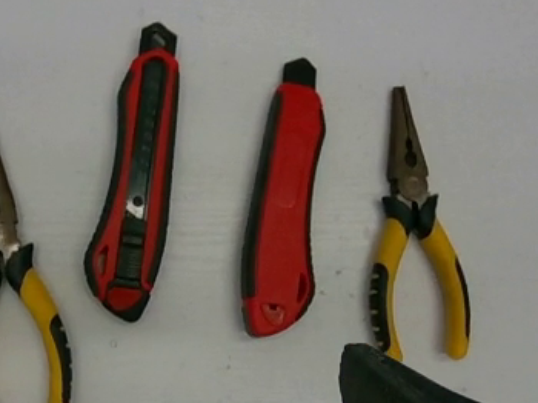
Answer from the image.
From the camera's view, which of right or left makes the statement 'the red utility knife @ column 275, row 273 lies to the ___ of the red-and-black plastic utility knife @ column 122, row 262' true?
Answer: Right
If this photo were flipped top-to-bottom, would the red utility knife @ column 275, row 273 appear to the left or right of the red-and-black plastic utility knife @ column 122, row 262?
Answer: Right
